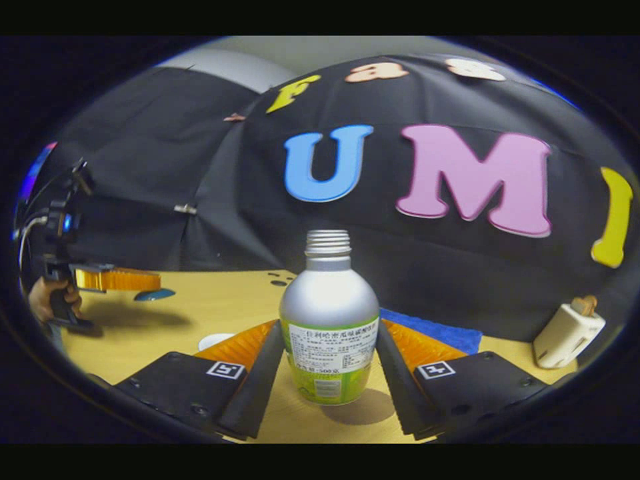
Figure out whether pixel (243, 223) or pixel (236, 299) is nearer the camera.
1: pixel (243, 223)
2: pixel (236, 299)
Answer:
2
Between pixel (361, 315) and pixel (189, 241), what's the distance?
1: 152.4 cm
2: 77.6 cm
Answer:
2
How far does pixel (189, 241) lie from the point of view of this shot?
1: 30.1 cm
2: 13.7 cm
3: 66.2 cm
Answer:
3
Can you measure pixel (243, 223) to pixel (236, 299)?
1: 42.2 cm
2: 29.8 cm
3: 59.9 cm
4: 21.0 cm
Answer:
1
